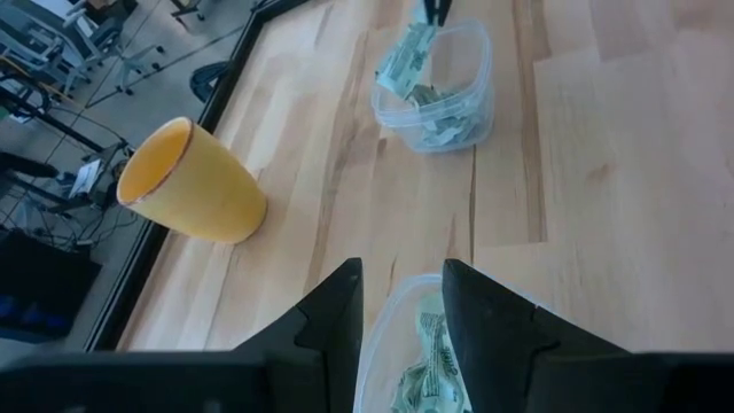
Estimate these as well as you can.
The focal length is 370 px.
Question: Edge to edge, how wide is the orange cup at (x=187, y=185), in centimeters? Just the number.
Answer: 7.8

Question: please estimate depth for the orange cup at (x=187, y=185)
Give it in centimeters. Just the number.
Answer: 28.3

